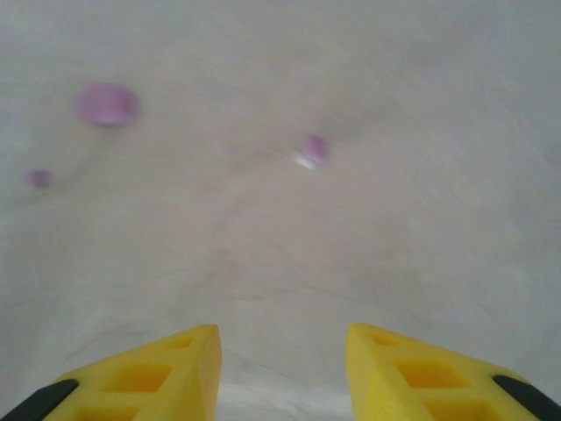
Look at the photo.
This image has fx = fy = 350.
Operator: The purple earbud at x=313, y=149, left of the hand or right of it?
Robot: Right.
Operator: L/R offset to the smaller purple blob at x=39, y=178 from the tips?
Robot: Left by 28.1cm.
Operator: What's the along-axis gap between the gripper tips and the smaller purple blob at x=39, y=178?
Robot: About 30.7cm.
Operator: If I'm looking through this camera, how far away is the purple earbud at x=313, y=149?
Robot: About 30.4cm.
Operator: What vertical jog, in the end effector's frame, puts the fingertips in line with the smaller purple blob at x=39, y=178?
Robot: Down by 6.9cm.
